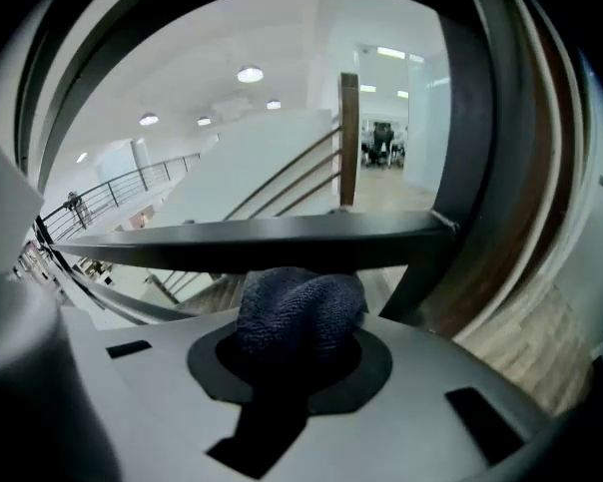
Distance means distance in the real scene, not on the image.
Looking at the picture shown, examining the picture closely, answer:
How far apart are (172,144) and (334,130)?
6982 millimetres

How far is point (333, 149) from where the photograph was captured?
4.079 ft

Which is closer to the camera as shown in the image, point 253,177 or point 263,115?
point 263,115

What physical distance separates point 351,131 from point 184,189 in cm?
191.7

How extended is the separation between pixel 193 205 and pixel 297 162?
4.497 feet

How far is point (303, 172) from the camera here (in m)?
1.357

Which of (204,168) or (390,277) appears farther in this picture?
(204,168)

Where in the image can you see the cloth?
(301, 302)

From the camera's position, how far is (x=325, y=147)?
4.011 ft

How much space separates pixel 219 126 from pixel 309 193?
6.812m

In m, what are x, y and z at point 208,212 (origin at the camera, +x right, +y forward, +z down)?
(-1.142, 1.643, -0.346)

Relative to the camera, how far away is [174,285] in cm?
259.5

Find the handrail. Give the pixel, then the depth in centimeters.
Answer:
[348, 140], 110.2 centimeters

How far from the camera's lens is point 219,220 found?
1699mm

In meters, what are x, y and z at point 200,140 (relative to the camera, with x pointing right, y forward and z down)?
(-4.692, 5.319, -4.645)

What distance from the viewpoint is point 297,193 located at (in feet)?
4.842

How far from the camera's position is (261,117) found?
1.084m

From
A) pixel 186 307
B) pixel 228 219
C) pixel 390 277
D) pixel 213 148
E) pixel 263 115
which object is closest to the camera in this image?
pixel 390 277

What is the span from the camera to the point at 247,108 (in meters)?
4.128
